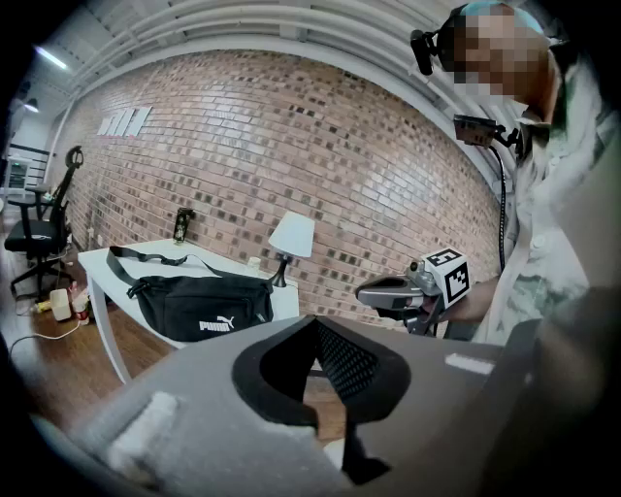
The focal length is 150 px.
### how far between the bag near 199,305 and the spot at pixel 387,139
1.286m

### Which object lies further away from the lens, the spot at pixel 287,136 or the bag near 199,305?
the spot at pixel 287,136

### Is the spot at pixel 387,139 in front of the spot at pixel 415,256, as seen from the camera?
yep

### Less than 0.3m between the lens and the spot at pixel 283,125?
nope

### The spot at pixel 404,291 is it farther from camera than the spot at pixel 400,139?
nope

### The spot at pixel 229,127 — depth?
0.682m

### What's the 3D distance the spot at pixel 400,139 to the spot at pixel 415,256?
0.859m

